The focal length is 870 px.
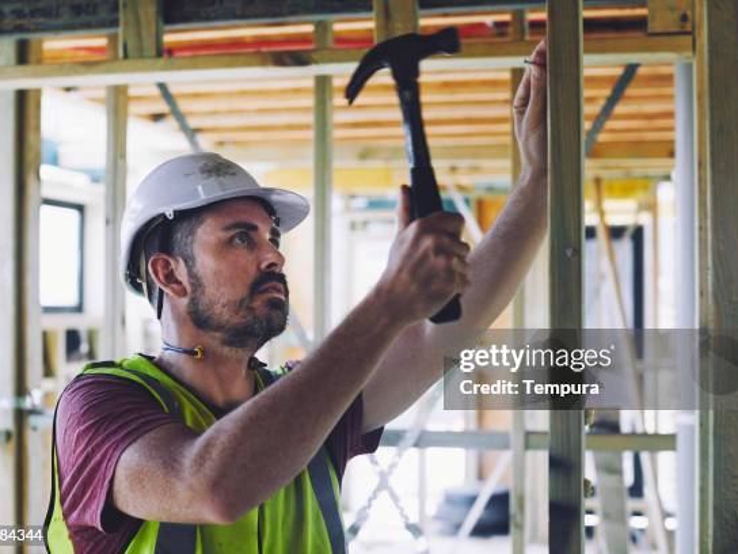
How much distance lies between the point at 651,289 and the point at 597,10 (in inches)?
212

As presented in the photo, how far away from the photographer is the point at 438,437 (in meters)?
3.50

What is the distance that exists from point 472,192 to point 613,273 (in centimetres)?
214

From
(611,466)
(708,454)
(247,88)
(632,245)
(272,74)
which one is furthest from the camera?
(632,245)

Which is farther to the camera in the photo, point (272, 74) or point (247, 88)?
point (247, 88)

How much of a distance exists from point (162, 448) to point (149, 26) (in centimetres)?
177

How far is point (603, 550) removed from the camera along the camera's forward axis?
20.7 ft

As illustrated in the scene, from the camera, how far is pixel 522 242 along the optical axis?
1637 millimetres

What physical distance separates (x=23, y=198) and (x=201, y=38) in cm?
144

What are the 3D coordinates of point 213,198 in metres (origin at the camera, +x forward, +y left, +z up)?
(1.78, 0.32, 0.16)

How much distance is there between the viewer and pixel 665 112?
584 cm

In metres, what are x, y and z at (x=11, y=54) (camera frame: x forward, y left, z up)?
(3.31, 1.36, 0.84)

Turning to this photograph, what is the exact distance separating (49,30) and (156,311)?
1348 mm

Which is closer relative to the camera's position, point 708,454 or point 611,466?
point 708,454

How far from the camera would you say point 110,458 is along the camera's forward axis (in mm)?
1372

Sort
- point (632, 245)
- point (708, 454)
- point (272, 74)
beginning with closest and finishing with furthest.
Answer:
point (708, 454), point (272, 74), point (632, 245)

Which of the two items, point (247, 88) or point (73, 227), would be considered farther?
point (73, 227)

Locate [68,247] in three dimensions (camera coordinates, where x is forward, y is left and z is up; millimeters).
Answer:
(8094, 2789, 271)

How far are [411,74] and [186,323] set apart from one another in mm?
885

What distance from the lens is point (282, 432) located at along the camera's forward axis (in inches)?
46.4

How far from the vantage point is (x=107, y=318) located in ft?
11.4

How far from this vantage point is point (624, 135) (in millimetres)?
6602

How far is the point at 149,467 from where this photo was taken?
1.29 meters
